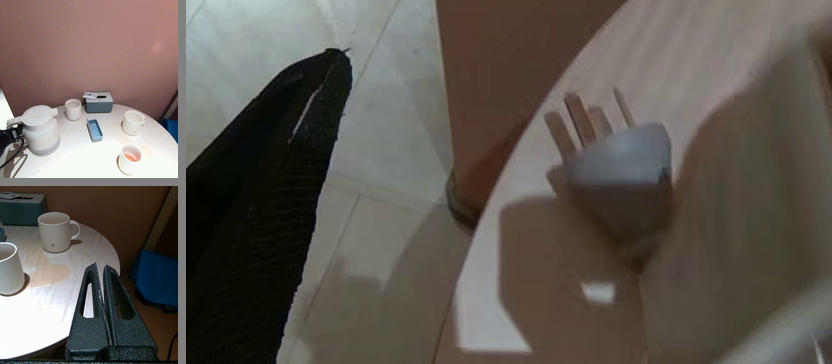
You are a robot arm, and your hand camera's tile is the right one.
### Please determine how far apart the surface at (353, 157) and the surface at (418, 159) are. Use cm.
10.1 cm.

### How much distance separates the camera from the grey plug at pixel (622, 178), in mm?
233 mm.

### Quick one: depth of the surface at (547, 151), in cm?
27.7 cm.

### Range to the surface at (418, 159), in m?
1.158 m.

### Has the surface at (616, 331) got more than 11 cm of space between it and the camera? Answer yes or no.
Yes.

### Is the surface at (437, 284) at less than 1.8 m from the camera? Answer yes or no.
Yes.

